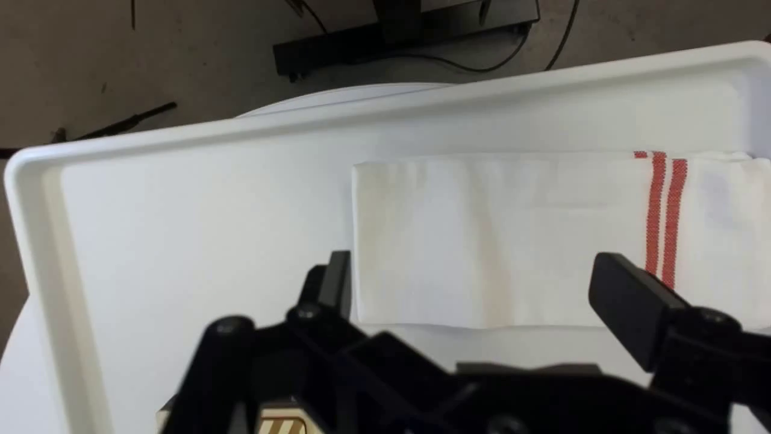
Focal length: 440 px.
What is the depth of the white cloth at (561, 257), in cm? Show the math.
Real span: about 15.2 cm
Edges: (561, 153), (561, 325)
Span in the image = 325 - 153 = 172 px
Distance from the camera = focal length * real span / span in the image = 440 * 15.2 / 172 = 38.9 cm
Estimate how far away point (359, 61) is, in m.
1.109
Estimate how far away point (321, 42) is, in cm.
107.3
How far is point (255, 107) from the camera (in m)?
1.174
